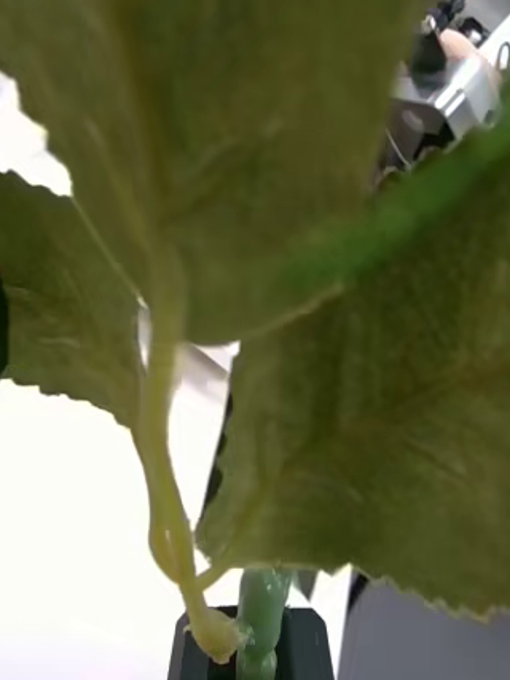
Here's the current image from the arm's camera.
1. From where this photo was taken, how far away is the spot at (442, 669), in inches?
69.2 in.
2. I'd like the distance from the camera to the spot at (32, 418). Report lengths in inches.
18.3 in.
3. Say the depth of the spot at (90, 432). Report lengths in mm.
490 mm.
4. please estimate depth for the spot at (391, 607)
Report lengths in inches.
70.3 in.
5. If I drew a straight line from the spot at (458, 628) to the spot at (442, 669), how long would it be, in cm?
17.7 cm.
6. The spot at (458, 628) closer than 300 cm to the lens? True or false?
True.
